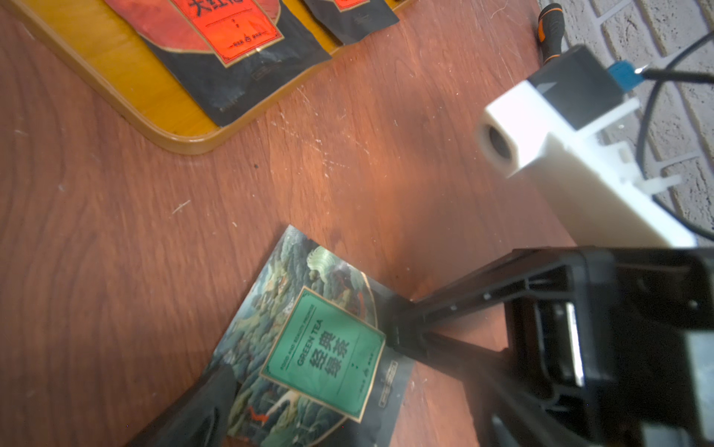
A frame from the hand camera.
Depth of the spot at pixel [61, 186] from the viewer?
90 mm, roughly.
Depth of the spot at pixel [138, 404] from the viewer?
87 mm, roughly.
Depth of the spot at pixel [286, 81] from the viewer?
130 mm, roughly.
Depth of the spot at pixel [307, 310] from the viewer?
122 mm, roughly.
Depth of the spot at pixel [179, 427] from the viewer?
61 mm, roughly.
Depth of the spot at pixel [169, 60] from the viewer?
106 mm, roughly.
